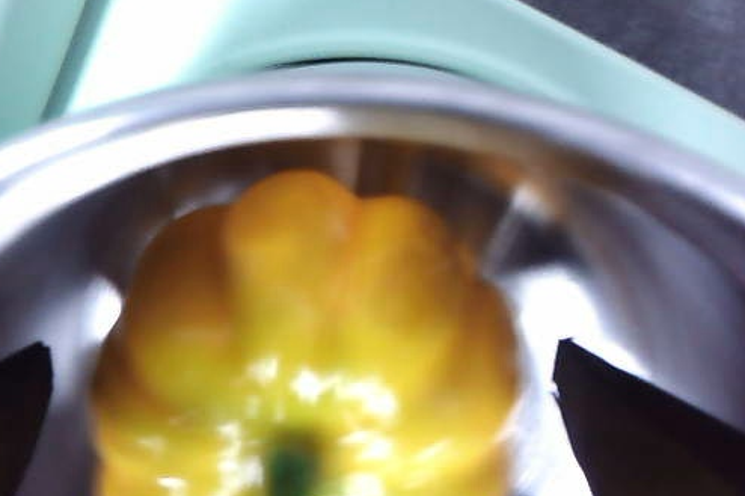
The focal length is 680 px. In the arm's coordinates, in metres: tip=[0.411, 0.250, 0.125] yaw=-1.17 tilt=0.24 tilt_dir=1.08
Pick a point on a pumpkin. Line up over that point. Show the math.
Pumpkin: at (299, 442)
Going straight down, the gripper lands at: (307, 363)
Offset right in the image ~ 0.001 m
Offset up in the image ~ -0.008 m
Image right, in the arm's axes = (cos(yaw), sin(yaw)) = (cos(-1.17), sin(-1.17)) = (0.390, -0.921)
Image up, in the arm's axes = (-sin(yaw), cos(yaw)) = (0.921, 0.390)
Move = offset right * image right + offset up * image up = 0.001 * (0.390, -0.921) + (-0.008) * (0.921, 0.390) = (-0.007, -0.004) m
Target = tip + move = (0.411, 0.250) + (-0.007, -0.004) = (0.404, 0.246) m
Length of the move = sqrt((-0.007)**2 + (-0.004)**2) = 0.008 m
Already lined up (within 0.02 m)? 0.008 < 0.02, so yes
